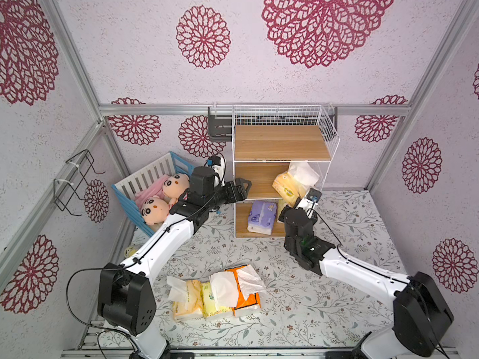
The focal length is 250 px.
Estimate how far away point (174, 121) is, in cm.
100.6
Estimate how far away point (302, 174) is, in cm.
82.6
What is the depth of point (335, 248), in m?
0.605
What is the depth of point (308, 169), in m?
0.827
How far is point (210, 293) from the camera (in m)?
0.841
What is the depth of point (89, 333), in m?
0.844
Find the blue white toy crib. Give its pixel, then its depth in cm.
(127, 188), 100.6 cm
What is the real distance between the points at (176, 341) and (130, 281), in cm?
42.4
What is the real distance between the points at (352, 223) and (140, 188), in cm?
94.7
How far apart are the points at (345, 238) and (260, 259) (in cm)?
38.1
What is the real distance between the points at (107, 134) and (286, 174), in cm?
74.2
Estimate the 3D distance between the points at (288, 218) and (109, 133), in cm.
83.5
